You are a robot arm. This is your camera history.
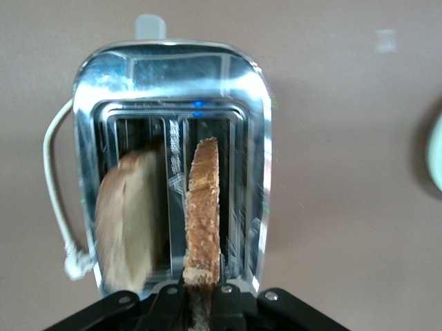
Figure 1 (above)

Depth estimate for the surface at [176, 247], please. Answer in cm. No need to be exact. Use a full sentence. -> Looking through the camera, the surface at [176, 247] is about 23 cm away.
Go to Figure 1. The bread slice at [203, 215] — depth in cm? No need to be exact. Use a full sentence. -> The camera depth at the bread slice at [203, 215] is 12 cm.
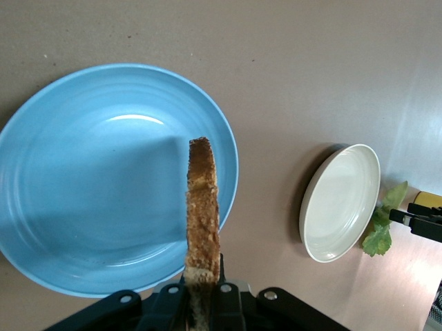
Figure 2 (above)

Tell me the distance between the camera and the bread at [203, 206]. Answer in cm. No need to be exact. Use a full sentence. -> Seen from the camera, the bread at [203, 206] lies at a depth of 12 cm.
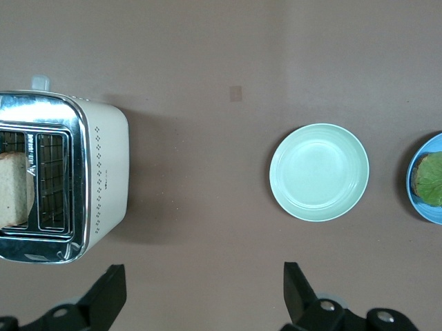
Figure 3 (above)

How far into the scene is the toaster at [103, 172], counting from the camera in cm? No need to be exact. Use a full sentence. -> The distance from the camera to the toaster at [103, 172] is 41 cm.
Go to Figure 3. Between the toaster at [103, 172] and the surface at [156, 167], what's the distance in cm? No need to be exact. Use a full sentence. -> From the toaster at [103, 172] to the surface at [156, 167] it is 14 cm.
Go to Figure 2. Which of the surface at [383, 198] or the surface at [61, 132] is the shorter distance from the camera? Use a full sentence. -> The surface at [383, 198] and the surface at [61, 132] differ in depth, and the closer of them is the surface at [61, 132].
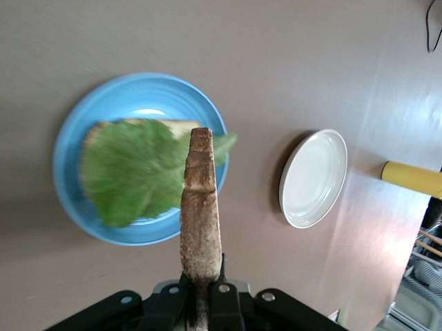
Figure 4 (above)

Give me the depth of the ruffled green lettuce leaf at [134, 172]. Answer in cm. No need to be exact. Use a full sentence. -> The camera's distance to the ruffled green lettuce leaf at [134, 172] comes out to 28 cm.
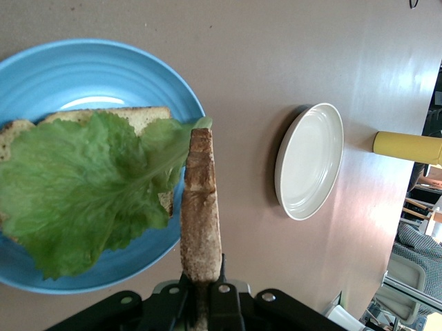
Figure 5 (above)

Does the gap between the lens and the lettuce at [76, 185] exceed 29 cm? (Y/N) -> N.
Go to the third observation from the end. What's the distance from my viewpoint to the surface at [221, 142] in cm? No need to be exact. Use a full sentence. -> The surface at [221, 142] is at a depth of 54 cm.
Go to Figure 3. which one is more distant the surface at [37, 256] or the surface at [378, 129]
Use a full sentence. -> Looking at the surface at [37, 256] and the surface at [378, 129], the one further back is the surface at [378, 129].
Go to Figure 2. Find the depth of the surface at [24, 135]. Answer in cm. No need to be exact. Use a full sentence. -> The estimated depth of the surface at [24, 135] from the camera is 18 cm.
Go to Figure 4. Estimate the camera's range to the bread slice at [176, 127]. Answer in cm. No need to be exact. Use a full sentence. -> The bread slice at [176, 127] has a depth from the camera of 31 cm.
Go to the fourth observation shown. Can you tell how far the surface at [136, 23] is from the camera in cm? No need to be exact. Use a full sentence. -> Along the camera's viewing axis, the surface at [136, 23] is 28 cm out.
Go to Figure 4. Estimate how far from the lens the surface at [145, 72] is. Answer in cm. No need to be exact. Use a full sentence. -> The camera's distance to the surface at [145, 72] comes out to 29 cm.
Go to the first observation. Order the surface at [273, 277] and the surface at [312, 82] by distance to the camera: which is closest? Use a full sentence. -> Looking at the surface at [273, 277] and the surface at [312, 82], the camera sits closer to the surface at [312, 82].
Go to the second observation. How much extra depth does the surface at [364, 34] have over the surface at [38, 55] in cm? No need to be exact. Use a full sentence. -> The surface at [364, 34] is more remote from the camera than the surface at [38, 55] by 20 cm.
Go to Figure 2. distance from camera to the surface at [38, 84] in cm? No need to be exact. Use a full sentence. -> The camera is separated from the surface at [38, 84] by 19 cm.
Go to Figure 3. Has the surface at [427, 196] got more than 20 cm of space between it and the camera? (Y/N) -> Y.
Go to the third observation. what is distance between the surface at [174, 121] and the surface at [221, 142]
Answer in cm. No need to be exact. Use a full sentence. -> The direct distance between the surface at [174, 121] and the surface at [221, 142] works out to 10 cm.
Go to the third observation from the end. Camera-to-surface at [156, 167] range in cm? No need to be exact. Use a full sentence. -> Looking through the camera, the surface at [156, 167] is about 55 cm away.
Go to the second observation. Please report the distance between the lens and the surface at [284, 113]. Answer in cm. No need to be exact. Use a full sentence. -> From the look of it, the surface at [284, 113] is 33 cm from the camera.
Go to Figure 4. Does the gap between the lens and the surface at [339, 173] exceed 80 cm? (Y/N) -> N.
